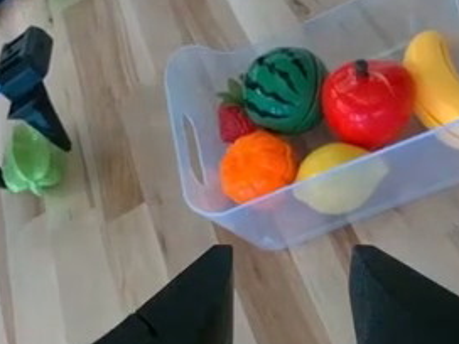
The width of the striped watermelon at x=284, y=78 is 49 millimeters.
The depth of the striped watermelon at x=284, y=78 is 348 millimeters.
